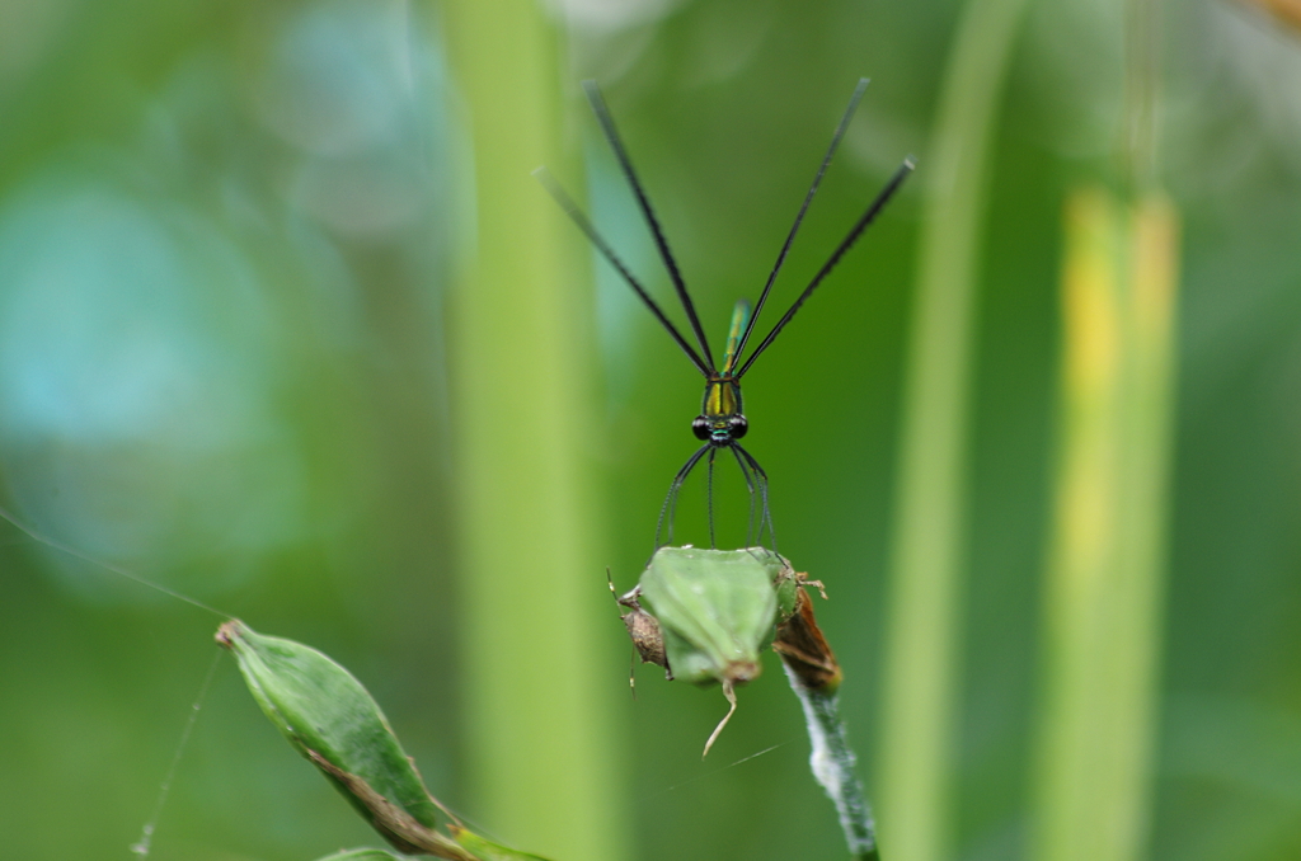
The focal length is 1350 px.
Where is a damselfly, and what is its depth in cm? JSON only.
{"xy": [734, 363], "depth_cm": 14.4}
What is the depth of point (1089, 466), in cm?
19.3
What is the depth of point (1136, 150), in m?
0.20
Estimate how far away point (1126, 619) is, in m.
0.18
